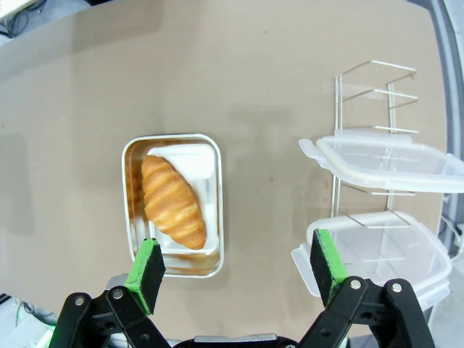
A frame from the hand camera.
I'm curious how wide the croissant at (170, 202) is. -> approx. 69mm
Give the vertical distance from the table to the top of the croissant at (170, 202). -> approx. 46mm
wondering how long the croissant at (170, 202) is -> approx. 129mm
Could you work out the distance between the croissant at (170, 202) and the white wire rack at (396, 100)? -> approx. 357mm
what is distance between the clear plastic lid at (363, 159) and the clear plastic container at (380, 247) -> approx. 130mm
